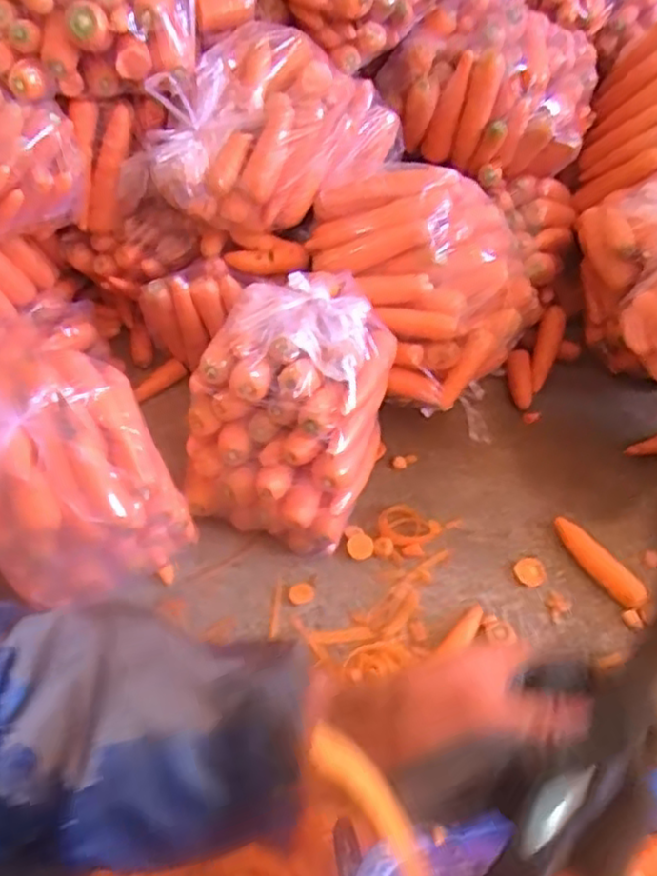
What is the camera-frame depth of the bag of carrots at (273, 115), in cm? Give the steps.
Edge pixels: (186, 215), (364, 79)
Physical size parallel to the image plane ≈ 31.1 cm
Size in pixels = √((364 − 186)² + (215 − 79)²) = 224 px
Focal length ≈ 690 px
Depth = focal length × physical size / size in pixels = 690 × 31.1 / 224 = 95.8 cm
